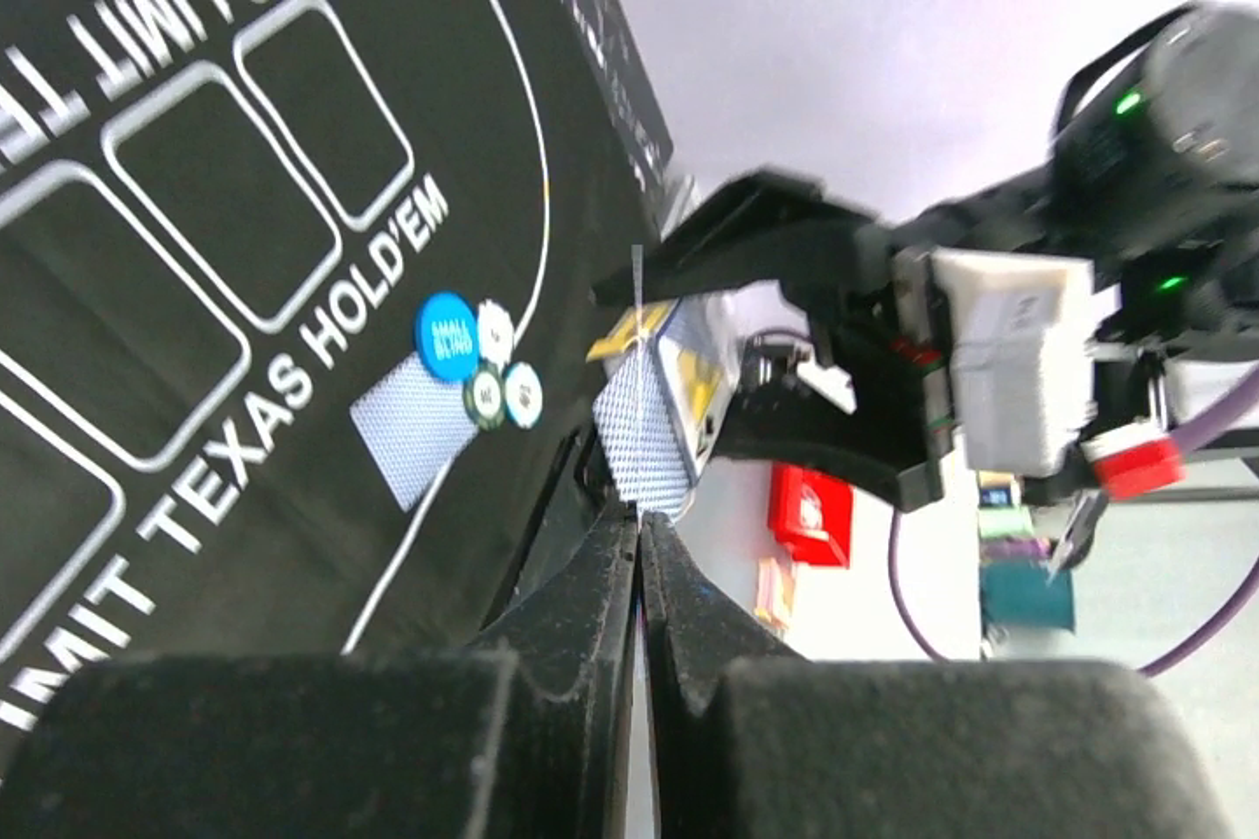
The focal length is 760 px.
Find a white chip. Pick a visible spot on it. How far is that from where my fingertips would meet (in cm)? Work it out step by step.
Where the fingertips would meet: at (634, 517), depth ≈ 14.9 cm
White chip: at (523, 388), depth ≈ 49.7 cm
Ahead = object depth − fingertip depth = 49.7 − 14.9 = 34.8 cm
Right of the fingertips ≈ -7.8 cm
Down from the fingertips ≈ -4.3 cm
Distance = √(ahead² + right² + down²) = √(34.8² + (-7.8)² + (-4.3)²) = 35.9 cm
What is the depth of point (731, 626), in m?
0.09
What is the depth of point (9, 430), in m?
0.24
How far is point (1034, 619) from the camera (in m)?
2.52
